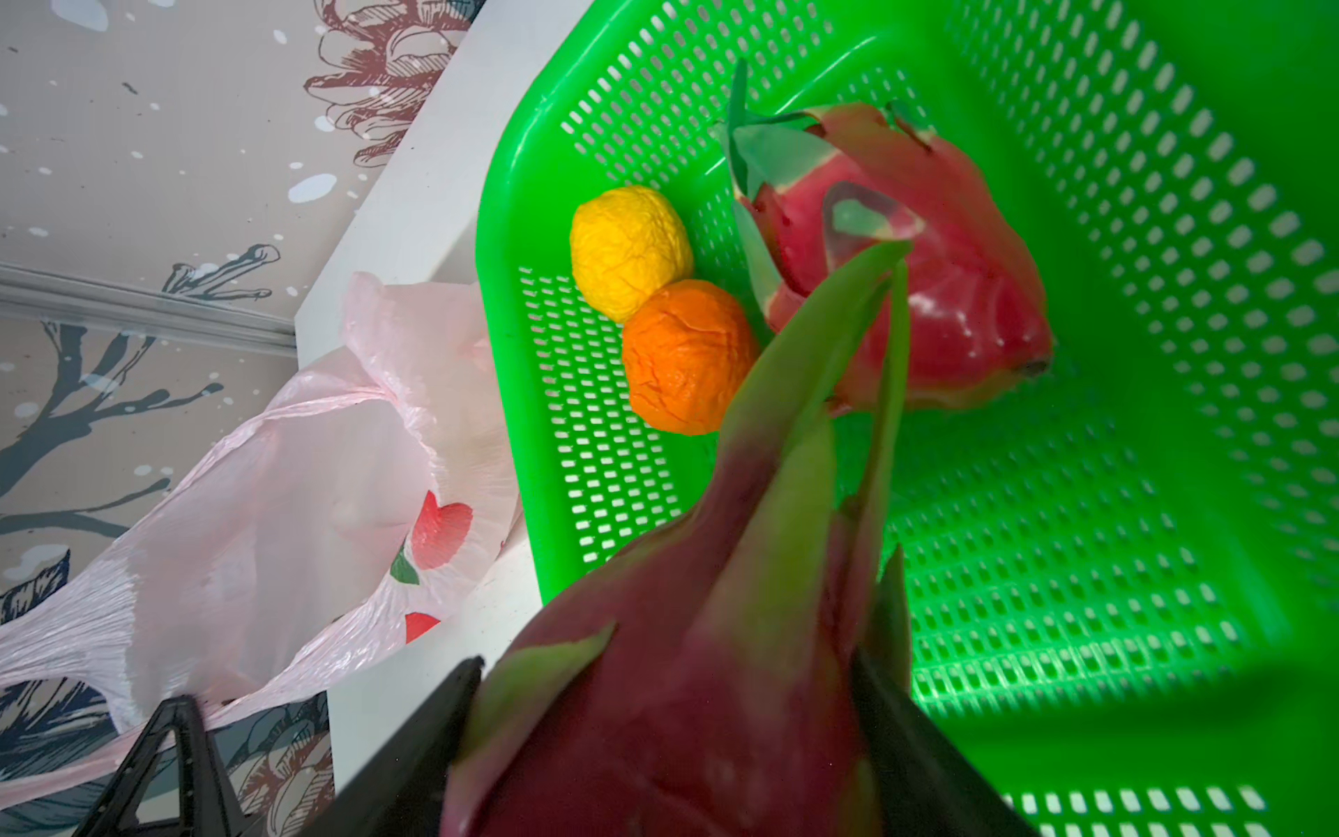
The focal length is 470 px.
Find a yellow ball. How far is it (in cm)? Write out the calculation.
Location: (629, 249)
Edges: (575, 281), (678, 216)
Size in pixels = √((678 − 575)² + (281 − 216)²) = 122 px
Physical size ≈ 6.5 cm
Depth = focal length × physical size / size in pixels = 470 × 6.5 / 122 = 25.0 cm
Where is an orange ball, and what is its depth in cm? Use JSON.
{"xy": [683, 356], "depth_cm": 21.3}
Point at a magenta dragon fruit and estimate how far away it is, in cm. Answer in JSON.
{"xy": [687, 687], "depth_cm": 7.0}
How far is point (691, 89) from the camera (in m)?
0.249
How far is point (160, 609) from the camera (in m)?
0.275
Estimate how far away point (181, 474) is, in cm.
60.6
